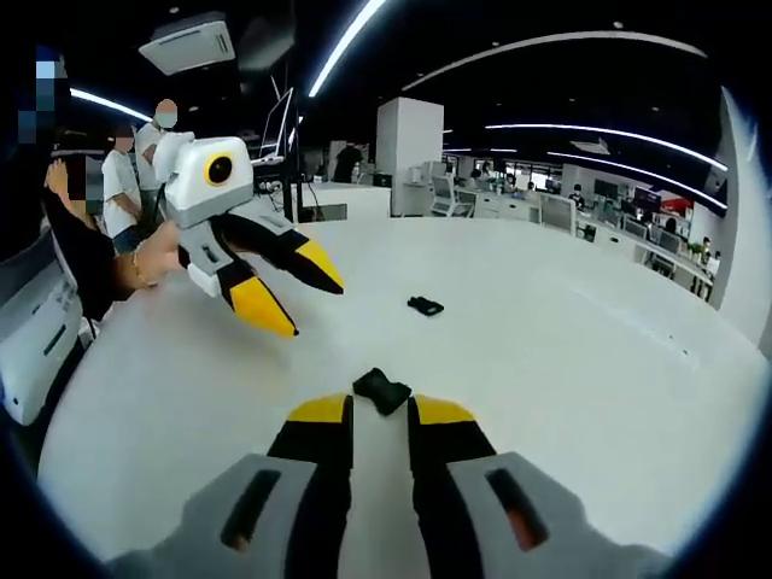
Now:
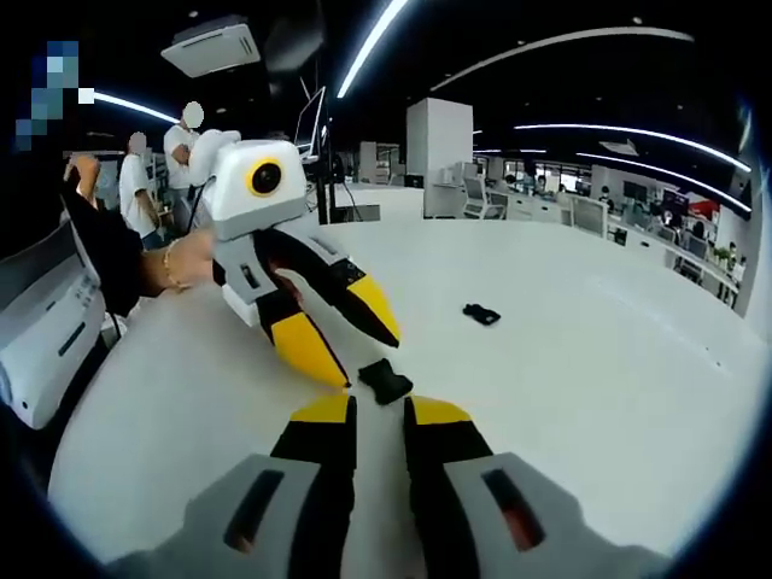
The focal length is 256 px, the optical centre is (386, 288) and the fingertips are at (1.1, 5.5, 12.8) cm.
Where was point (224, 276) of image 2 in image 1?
[189, 257]
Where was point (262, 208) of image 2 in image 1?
[217, 195]
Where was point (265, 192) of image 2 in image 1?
[220, 181]
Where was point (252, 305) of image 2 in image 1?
[214, 277]
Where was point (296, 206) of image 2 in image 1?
[246, 192]
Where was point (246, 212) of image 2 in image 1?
[204, 201]
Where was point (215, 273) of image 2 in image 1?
[180, 258]
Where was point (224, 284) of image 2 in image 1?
[189, 263]
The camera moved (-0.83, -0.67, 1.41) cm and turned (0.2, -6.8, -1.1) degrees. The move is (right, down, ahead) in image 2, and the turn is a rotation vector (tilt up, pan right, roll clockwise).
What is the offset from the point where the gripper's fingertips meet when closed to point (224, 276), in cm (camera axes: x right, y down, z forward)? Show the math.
In image 1: (189, 257)
Lens distortion: too large to triangulate
Depth by eye ≈ 15.1 cm
Right of the camera ≈ -11.1 cm
Down from the camera ≈ -0.8 cm
From the fingertips = (right, down, depth) - fingertips = (-11.1, -0.8, 15.1) - (1.1, 5.5, 12.8) = (-12.2, -6.3, 2.3) cm
Is that point where the fingertips would close? no
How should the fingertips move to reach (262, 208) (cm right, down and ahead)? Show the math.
In image 1: (217, 195)
Lens distortion: too large to triangulate
Depth by eye ≈ 15.8 cm
Right of the camera ≈ -8.7 cm
Down from the camera ≈ -5.7 cm
From the fingertips = (right, down, depth) - fingertips = (-8.7, -5.7, 15.8) - (1.1, 5.5, 12.8) = (-9.8, -11.2, 3.0) cm
Is that point where the fingertips would close? no
